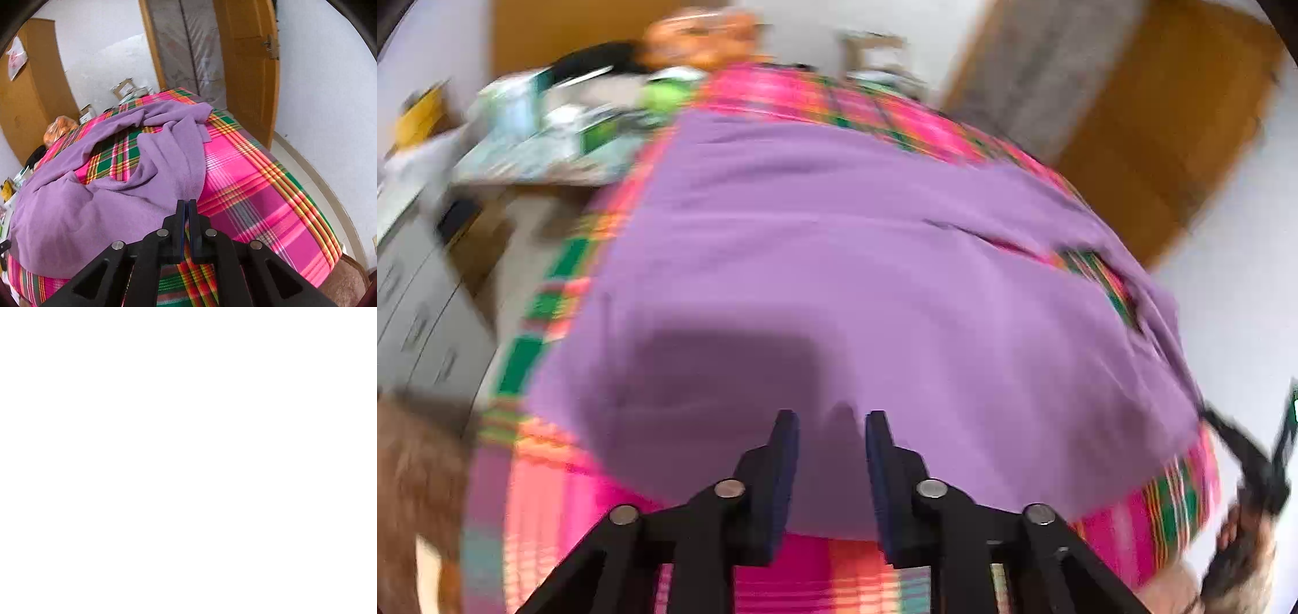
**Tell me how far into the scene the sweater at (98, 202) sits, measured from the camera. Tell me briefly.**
17 cm from the camera.

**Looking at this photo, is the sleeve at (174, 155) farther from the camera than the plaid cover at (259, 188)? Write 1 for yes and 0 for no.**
1

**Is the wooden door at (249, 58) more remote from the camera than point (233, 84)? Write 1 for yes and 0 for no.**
0

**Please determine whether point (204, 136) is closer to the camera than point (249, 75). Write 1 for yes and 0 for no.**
1

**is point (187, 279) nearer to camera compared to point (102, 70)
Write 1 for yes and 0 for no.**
1

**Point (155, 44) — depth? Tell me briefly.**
About 100 cm.

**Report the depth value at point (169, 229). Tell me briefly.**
The camera is 8 cm from point (169, 229).

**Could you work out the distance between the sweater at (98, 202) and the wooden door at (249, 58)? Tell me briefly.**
approx 136 cm

